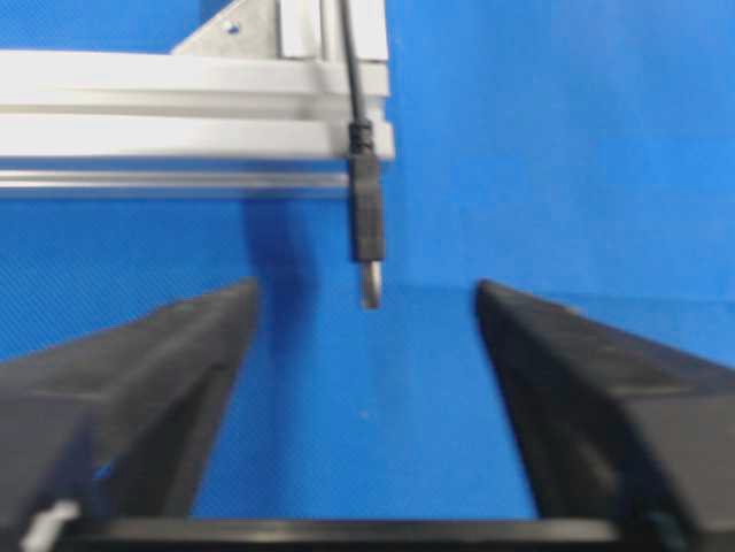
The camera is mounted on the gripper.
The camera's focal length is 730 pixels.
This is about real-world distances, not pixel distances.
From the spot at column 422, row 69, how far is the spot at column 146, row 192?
~9.8 cm
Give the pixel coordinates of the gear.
Gear not visible
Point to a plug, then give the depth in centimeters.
column 365, row 235, 17.9 cm
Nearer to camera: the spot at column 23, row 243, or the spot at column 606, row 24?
The spot at column 23, row 243
